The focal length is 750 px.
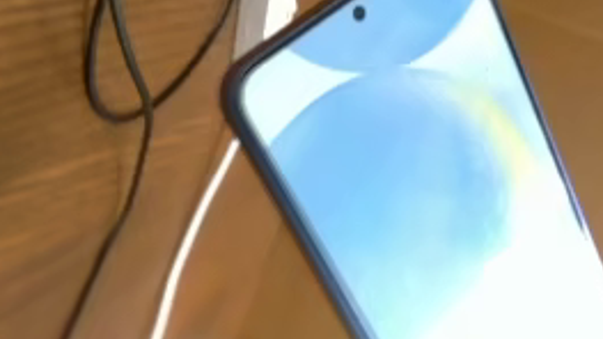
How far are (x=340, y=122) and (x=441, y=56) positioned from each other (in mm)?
32

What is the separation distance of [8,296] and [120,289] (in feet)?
0.531

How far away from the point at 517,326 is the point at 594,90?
2.517 feet

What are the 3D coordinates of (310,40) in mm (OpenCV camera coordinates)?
(2, -28, 163)

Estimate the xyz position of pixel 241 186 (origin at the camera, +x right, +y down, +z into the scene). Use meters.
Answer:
(-0.062, 0.018, 0.759)

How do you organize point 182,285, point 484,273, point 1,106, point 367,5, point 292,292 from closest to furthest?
point 367,5 → point 484,273 → point 1,106 → point 182,285 → point 292,292

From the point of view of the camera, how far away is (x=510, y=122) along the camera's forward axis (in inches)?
7.65

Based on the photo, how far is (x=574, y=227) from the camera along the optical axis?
213 mm

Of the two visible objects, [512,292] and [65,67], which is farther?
[65,67]

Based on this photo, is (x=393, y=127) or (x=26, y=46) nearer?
(x=393, y=127)

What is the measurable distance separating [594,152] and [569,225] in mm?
761

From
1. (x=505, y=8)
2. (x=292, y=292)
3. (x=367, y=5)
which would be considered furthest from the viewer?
(x=292, y=292)

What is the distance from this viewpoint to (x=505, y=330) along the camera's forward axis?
0.206 metres

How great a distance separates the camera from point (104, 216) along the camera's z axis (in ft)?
1.518

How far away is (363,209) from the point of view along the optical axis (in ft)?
0.578

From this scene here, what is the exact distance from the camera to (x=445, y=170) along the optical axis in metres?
0.186

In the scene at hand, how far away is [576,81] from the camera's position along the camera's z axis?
90.9 centimetres

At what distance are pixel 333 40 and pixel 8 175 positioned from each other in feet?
0.752

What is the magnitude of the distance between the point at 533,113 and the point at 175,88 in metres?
0.325

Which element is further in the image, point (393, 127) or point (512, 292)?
point (512, 292)

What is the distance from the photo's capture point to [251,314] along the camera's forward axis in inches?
42.54

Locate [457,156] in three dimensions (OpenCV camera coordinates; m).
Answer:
(0.038, -0.003, 0.187)

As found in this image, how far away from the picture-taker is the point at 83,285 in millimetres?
475
